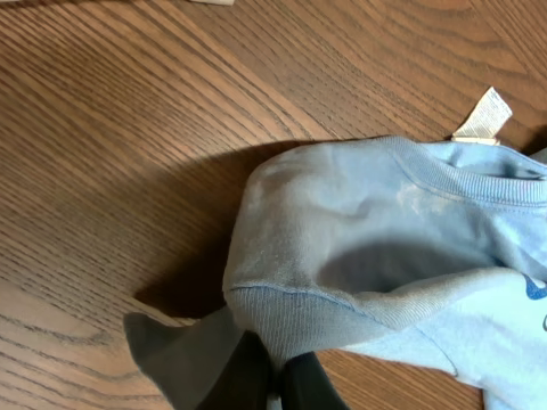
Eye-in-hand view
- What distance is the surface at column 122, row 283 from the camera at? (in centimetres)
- The depth is 19.7 centimetres.
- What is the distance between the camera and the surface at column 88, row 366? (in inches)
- I'd say 7.8 inches.
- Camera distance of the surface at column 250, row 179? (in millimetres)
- 206 millimetres.
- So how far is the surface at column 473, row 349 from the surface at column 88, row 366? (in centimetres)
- Best guess: 23.1 centimetres.
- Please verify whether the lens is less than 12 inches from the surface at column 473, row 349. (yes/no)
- yes
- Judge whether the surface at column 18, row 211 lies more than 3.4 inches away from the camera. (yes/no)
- yes
